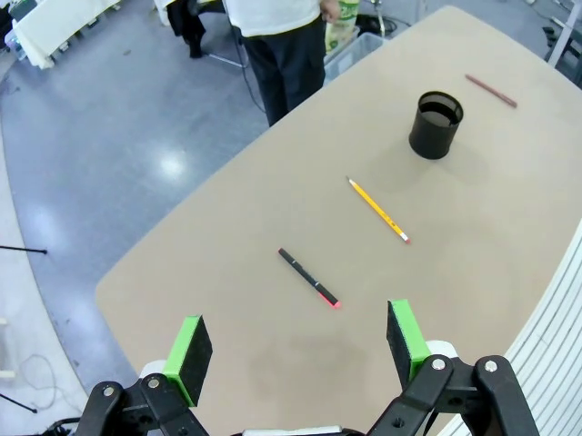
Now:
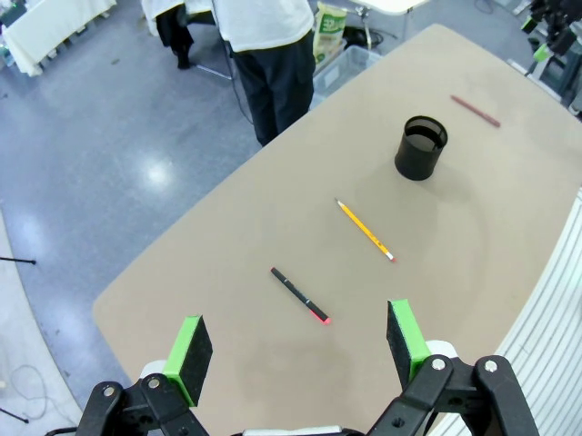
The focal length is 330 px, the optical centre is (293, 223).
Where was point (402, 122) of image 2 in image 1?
[416, 98]
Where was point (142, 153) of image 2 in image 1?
[154, 142]
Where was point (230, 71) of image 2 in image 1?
[241, 59]
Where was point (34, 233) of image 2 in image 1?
[46, 224]
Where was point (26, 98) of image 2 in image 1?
[38, 91]
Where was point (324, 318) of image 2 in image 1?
[333, 301]
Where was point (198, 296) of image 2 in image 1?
[203, 278]
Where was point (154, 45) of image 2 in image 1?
[165, 35]
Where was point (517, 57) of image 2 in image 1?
[532, 45]
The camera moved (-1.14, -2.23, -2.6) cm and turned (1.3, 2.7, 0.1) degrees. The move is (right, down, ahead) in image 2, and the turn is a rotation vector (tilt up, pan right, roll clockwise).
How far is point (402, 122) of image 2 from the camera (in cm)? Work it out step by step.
Match in image 1: (416, 98)
Lens distortion: too large to triangulate
Estimated depth ≈ 67.7 cm
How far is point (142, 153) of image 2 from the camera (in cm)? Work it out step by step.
Match in image 1: (154, 142)
Lens distortion: too large to triangulate
Estimated depth ≈ 190.3 cm
